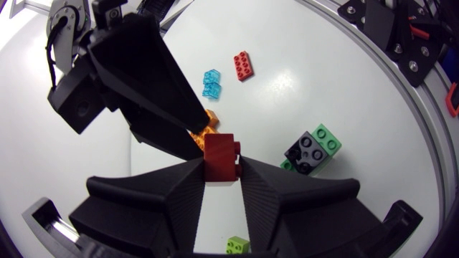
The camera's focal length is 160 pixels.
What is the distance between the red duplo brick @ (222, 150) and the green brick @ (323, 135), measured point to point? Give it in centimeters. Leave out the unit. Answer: 9.8
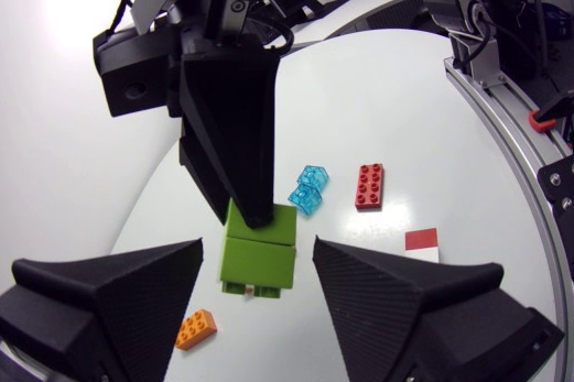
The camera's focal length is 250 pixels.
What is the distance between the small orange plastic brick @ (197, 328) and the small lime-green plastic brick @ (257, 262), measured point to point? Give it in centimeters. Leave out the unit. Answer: 23.6
